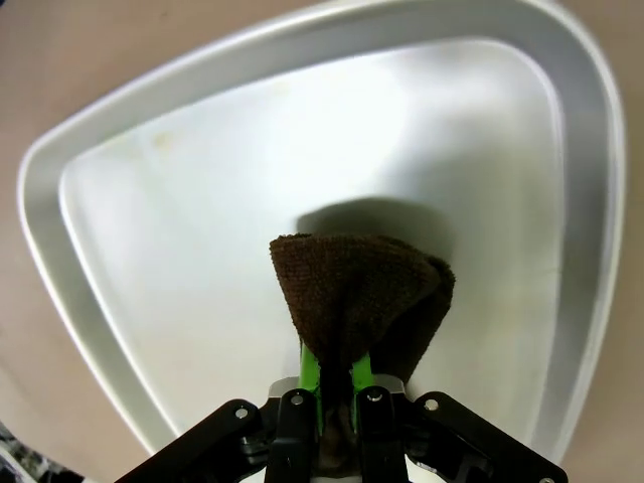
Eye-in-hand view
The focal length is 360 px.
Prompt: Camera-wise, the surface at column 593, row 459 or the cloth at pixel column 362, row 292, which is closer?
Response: That would be the cloth at pixel column 362, row 292.

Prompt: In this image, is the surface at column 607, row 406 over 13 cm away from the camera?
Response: Yes

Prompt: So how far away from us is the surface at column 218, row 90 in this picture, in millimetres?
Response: 141 mm or so.

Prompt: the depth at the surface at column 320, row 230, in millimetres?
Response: Its depth is about 159 mm.

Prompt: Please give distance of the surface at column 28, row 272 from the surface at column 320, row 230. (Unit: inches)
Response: 10.1 in

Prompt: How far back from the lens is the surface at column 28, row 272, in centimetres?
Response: About 23.7 cm.

